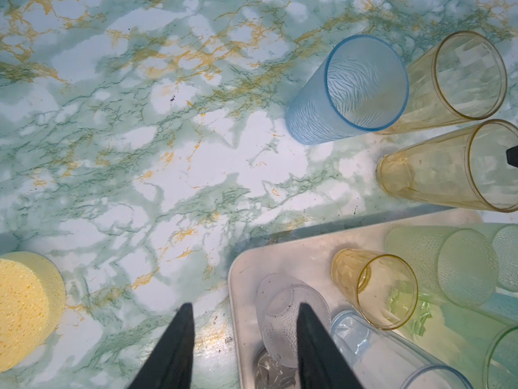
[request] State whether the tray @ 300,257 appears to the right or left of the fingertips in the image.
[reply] right
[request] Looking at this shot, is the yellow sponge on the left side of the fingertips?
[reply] Yes.
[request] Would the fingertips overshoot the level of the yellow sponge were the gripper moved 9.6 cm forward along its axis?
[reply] No.
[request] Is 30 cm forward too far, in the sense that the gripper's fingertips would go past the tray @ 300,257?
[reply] Yes.
